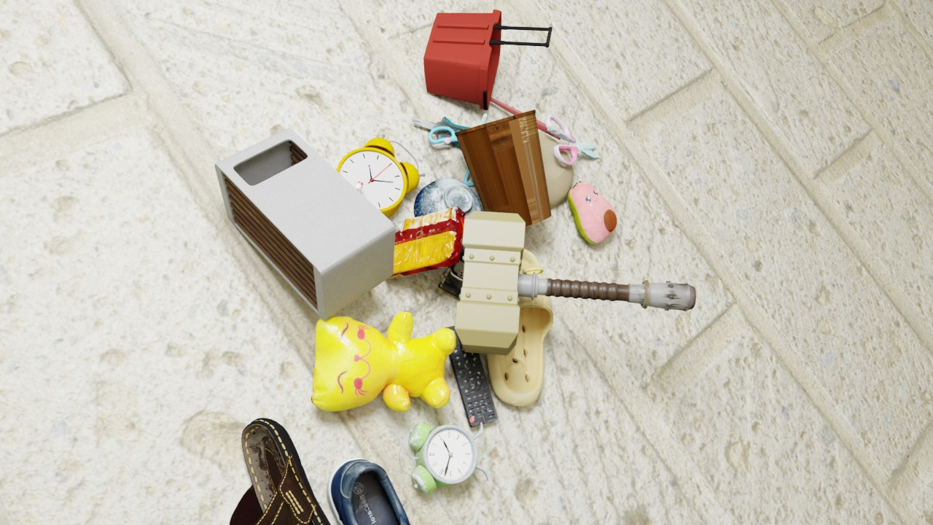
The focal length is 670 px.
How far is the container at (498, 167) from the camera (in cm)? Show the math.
Edges: (497, 120), (527, 225)
True size across the view ~ 17.4 cm
Apparent size = sqrt((527 - 497)**2 + (225 - 120)**2) = 109 px
Depth = focal length * true size / apparent size = 670 * 17.4 / 109 = 107.0 cm
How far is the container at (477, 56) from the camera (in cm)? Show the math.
Edges: (426, 45), (549, 45)
True size across the view ~ 20.8 cm
Apparent size = 549 - 426 = 123 px
Depth = focal length * true size / apparent size = 670 * 20.8 / 123 = 113.3 cm
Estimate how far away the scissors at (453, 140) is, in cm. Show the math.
Edges: (443, 118), (473, 186)
True size across the view ~ 12.7 cm
Apparent size = sqrt((473 - 443)**2 + (186 - 118)**2) = 74 px
Depth = focal length * true size / apparent size = 670 * 12.7 / 74 = 115.0 cm
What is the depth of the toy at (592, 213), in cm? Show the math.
Edges: (569, 191), (610, 233)
True size across the view ~ 10.4 cm
Apparent size = sqrt((610 - 569)**2 + (233 - 191)**2) = 59 px
Depth = focal length * true size / apparent size = 670 * 10.4 / 59 = 118.1 cm
